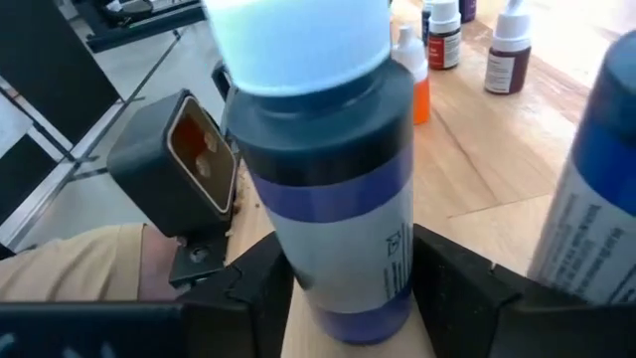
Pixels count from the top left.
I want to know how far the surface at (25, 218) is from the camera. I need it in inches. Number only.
69.4

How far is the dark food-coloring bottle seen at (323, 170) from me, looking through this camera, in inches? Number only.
2.1

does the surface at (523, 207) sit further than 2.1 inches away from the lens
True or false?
True

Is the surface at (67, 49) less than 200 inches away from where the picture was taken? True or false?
True

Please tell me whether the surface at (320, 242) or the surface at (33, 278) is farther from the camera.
surface at (33, 278)

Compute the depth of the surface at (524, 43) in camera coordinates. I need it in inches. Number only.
6.1

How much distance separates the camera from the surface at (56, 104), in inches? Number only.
86.7

